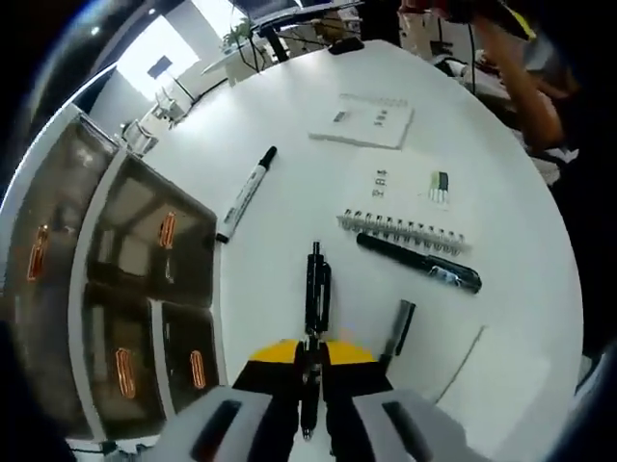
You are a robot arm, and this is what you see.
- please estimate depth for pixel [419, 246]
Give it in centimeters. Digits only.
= 13.7
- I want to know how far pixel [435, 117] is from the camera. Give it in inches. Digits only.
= 6.8
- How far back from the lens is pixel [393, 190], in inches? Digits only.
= 5.9
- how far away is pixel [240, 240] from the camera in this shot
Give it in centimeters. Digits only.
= 19.7
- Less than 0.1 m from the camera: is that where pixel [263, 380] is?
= Yes
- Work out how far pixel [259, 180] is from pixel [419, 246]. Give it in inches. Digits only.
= 6.9
